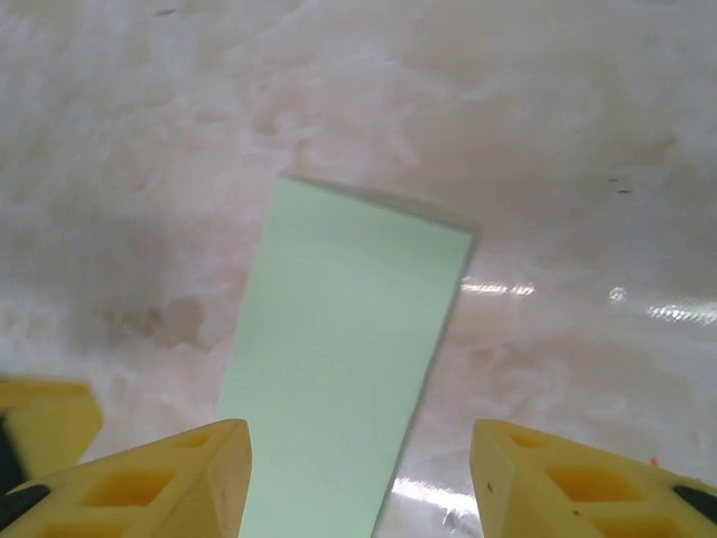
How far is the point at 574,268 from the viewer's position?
0.154 meters

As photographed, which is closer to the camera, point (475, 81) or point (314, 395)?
point (475, 81)

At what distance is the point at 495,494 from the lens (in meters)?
0.078

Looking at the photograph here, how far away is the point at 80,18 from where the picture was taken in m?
0.248

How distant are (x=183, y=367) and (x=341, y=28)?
0.582 feet

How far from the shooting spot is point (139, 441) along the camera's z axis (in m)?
0.239

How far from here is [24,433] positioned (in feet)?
0.472

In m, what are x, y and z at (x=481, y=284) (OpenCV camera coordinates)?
(0.046, 0.004, 0.166)

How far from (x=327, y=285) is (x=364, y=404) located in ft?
0.173

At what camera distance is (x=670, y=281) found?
14.3cm

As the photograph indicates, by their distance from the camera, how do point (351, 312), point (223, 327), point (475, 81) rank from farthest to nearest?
1. point (223, 327)
2. point (351, 312)
3. point (475, 81)

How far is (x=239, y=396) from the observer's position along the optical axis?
0.211 m

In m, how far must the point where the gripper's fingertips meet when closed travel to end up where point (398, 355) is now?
0.088

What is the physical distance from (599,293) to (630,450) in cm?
5.4

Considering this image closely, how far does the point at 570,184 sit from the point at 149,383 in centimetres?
22.2

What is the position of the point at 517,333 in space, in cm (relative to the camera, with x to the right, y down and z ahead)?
(5.8, 2.2, 16.2)

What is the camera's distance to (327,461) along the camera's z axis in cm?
19.3

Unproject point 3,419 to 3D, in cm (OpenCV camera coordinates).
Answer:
(-11.9, 4.9, 14.6)

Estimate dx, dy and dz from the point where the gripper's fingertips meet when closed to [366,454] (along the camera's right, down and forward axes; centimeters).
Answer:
(0.3, 4.1, 9.2)

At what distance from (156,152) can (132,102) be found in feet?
0.109

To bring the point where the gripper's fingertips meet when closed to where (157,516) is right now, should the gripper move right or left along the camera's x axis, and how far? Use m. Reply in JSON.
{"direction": "left", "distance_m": 0.027}

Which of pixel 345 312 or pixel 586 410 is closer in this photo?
pixel 586 410

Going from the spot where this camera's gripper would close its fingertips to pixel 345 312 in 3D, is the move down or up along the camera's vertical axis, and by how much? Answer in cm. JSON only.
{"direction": "up", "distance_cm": 1.9}

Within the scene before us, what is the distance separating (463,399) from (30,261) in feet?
0.891

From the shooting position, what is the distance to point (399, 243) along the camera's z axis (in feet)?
0.585

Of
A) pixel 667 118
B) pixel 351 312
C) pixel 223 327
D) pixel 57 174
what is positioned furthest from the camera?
pixel 57 174

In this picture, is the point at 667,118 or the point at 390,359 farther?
the point at 390,359
